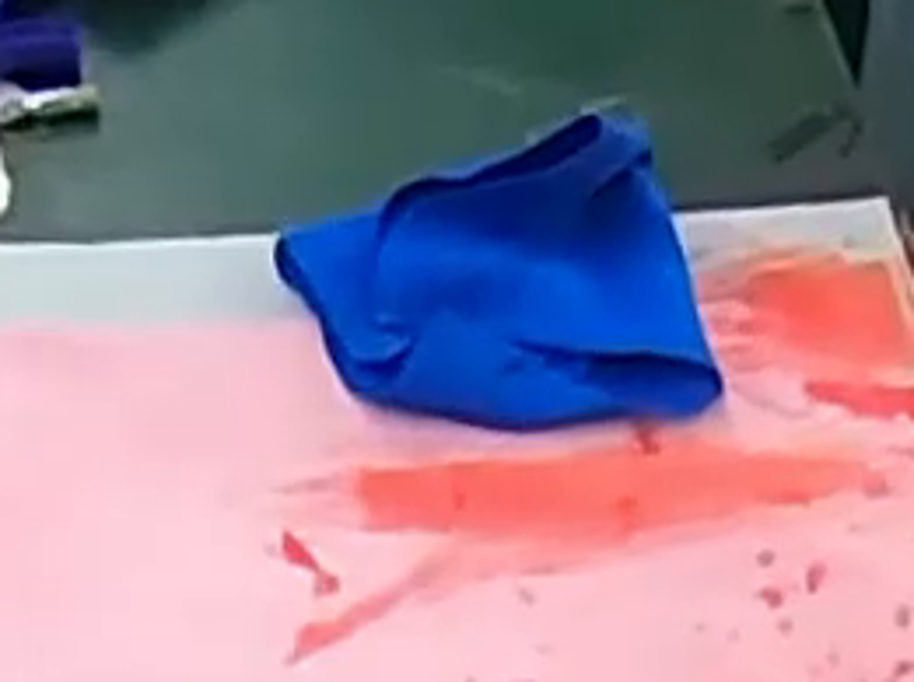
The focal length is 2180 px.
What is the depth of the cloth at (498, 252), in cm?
50.4
